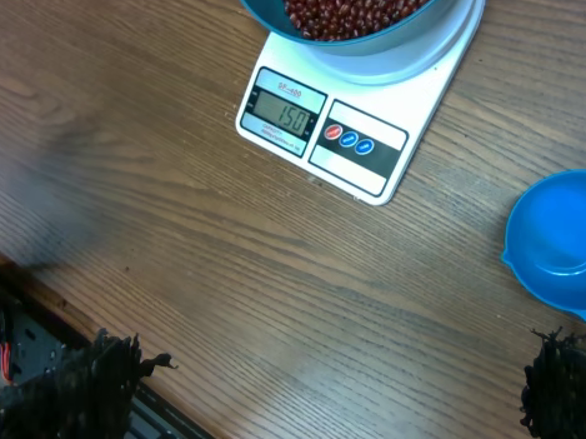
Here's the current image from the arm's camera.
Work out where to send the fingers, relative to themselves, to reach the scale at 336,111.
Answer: 0.004 m to the left, 0.009 m up, 0.257 m forward
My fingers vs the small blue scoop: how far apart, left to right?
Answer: 0.172 m to the right
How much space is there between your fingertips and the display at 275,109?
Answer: 0.284 m
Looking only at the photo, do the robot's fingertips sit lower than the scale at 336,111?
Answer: yes
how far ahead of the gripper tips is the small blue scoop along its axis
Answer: 0.176 m
